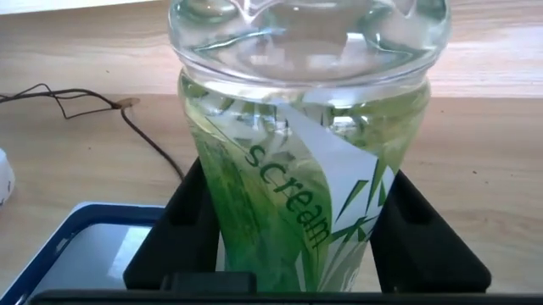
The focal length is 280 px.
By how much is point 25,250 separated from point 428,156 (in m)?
0.380

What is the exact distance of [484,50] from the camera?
1.117ft

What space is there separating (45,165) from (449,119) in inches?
19.75

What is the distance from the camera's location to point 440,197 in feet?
0.768

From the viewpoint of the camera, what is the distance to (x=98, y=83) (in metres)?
0.524

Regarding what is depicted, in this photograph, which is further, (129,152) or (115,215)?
(129,152)

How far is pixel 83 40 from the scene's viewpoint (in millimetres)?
453

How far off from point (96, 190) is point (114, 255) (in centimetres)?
17.3

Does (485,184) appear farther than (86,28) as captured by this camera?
No

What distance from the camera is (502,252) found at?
187 mm

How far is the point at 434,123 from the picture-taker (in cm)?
32.8

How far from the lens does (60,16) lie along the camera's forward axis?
42.7 cm

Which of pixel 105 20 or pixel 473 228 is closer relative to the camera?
pixel 473 228

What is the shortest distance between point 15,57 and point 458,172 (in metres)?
0.727

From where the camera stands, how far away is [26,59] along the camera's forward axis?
1.671 ft

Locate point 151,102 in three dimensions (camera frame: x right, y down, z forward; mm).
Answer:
(-208, -87, 481)

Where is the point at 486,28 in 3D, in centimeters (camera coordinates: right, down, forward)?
(25.8, -14.8, 32.7)
